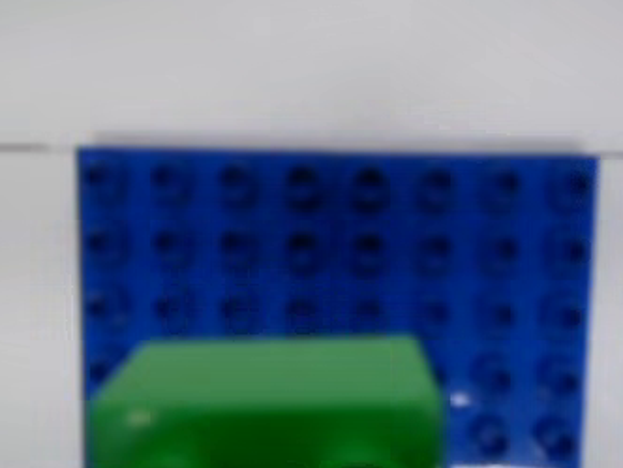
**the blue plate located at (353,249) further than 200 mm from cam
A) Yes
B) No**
A) Yes

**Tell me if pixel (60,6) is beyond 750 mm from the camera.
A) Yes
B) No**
B) No

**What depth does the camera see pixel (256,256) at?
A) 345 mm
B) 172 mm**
A) 345 mm

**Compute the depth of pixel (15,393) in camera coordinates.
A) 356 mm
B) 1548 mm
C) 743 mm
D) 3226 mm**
A) 356 mm

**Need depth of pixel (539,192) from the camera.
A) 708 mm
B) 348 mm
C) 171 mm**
B) 348 mm

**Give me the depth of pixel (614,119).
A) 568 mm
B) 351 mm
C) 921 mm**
B) 351 mm

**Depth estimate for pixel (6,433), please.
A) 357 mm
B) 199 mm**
A) 357 mm

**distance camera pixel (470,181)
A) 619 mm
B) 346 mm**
B) 346 mm

